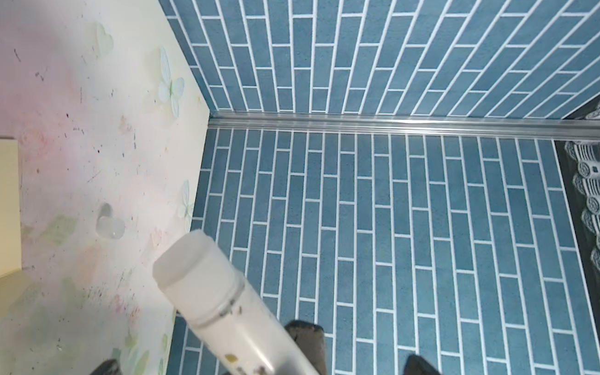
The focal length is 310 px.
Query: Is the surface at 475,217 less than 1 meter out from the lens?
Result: yes
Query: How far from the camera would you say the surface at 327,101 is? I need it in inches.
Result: about 30 inches
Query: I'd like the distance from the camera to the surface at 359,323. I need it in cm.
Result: about 67 centimeters
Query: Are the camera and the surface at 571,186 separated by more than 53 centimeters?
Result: yes
